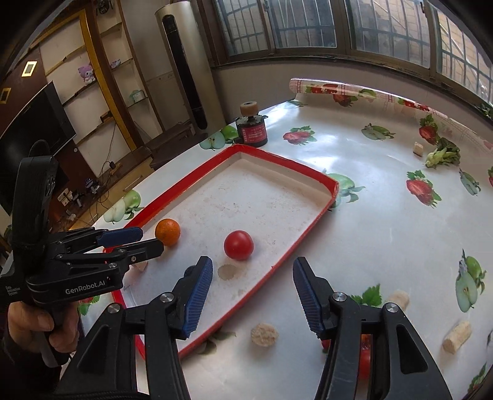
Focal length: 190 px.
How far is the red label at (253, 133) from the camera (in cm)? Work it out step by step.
True size ≈ 4.8 cm
Edges: (242, 136), (266, 131)
Apparent size = √((266 − 242)² + (136 − 131)²) = 25 px
Depth = focal length × true size / apparent size = 190 × 4.8 / 25 = 36.5 cm
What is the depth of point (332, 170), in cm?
28.3
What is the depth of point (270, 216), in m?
0.24
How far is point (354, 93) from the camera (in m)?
0.35
